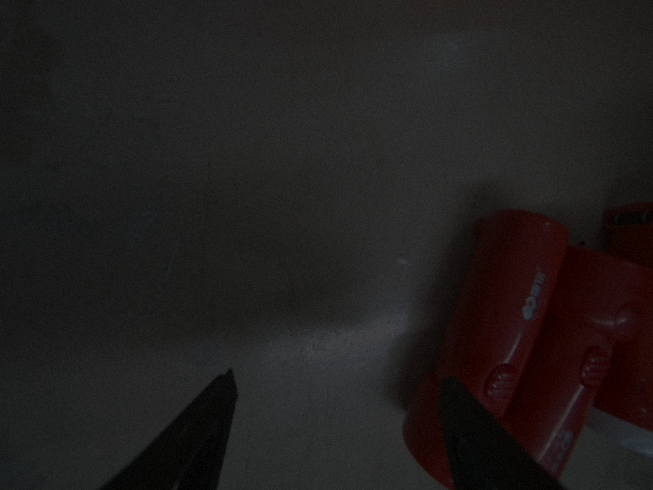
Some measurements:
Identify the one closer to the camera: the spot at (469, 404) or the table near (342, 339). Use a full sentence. When the spot at (469, 404) and the table near (342, 339) are compared by distance to the camera, the closer is the spot at (469, 404).
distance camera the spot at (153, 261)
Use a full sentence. The z-distance from the camera to the spot at (153, 261) is 140 mm.
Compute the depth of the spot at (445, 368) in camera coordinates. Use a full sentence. Looking through the camera, the spot at (445, 368) is about 131 mm away.
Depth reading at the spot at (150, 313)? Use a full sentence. The camera is separated from the spot at (150, 313) by 142 mm.
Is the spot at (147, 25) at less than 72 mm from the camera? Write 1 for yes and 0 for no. 0
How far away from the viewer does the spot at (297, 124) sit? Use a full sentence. From where the picture was taken, the spot at (297, 124) is about 137 mm away.
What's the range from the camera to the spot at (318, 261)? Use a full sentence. The spot at (318, 261) lies at roughly 144 mm from the camera.
